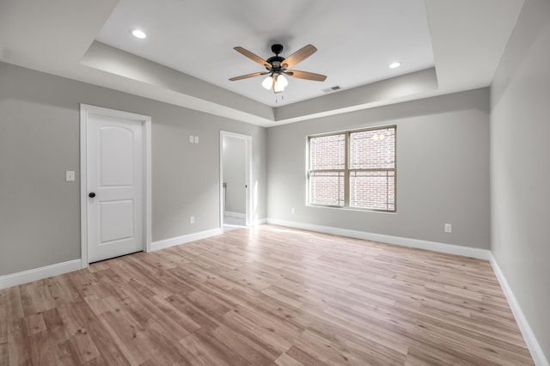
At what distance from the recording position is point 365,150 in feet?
14.8

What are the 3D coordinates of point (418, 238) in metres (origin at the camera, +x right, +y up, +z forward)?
(2.41, -0.93, 3.86)

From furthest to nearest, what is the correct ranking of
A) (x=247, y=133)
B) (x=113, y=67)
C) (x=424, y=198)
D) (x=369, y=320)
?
(x=247, y=133) → (x=424, y=198) → (x=113, y=67) → (x=369, y=320)

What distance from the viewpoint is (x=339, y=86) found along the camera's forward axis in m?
4.07

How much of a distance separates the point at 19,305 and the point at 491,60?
5452mm

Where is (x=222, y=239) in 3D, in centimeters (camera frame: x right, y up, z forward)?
(-103, -109, 447)

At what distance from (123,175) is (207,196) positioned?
150cm

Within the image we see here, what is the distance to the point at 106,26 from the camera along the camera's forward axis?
2408 mm

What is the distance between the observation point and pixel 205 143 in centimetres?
454

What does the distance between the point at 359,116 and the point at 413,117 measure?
36.8 inches

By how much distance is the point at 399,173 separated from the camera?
13.2 feet

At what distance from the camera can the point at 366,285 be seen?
2.56m

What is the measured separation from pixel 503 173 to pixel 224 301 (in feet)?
10.7

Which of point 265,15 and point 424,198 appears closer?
point 265,15

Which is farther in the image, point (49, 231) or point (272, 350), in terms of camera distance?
point (49, 231)

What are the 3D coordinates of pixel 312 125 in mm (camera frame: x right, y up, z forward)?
(839, 1282, 5168)

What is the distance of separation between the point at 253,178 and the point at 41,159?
366 cm

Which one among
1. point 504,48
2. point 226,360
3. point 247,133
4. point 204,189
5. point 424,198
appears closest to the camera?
point 226,360

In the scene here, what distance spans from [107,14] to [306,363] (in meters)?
3.00

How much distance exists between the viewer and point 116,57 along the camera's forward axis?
284cm

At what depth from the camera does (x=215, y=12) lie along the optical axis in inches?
87.4

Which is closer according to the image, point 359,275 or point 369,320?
point 369,320

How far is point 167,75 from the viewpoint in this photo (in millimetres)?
3326
